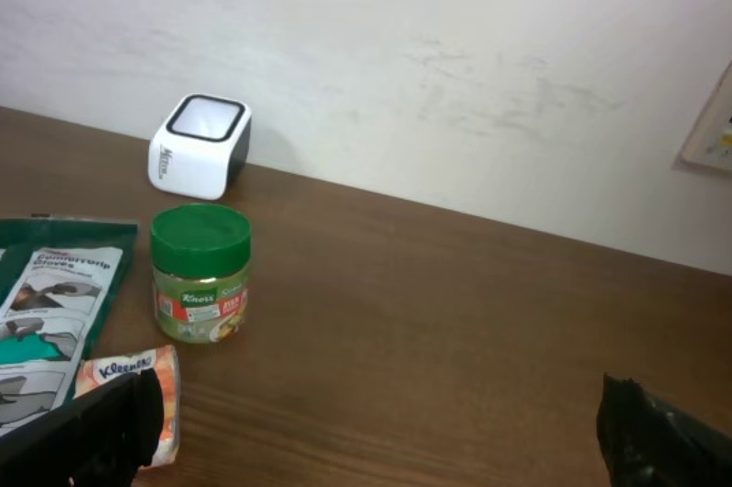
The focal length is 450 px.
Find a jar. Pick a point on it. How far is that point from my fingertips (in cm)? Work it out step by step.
Where the fingertips would meet: at (368, 402), depth ≈ 9.5 cm
Jar: at (201, 231), depth ≈ 30.3 cm
Forward = object depth - fingertip depth = 30.3 - 9.5 = 20.8 cm
Right of the fingertips ≈ -11.4 cm
Down from the fingertips ≈ -4.0 cm
Distance = sqrt(forward^2 + right^2 + down^2) = sqrt(20.8^2 + (-11.4)^2 + (-4.0)^2) = 24.1 cm
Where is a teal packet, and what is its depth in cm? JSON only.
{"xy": [32, 272], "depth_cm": 33.2}
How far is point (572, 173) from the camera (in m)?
0.59
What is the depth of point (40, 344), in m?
0.28
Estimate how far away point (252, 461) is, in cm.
25.5
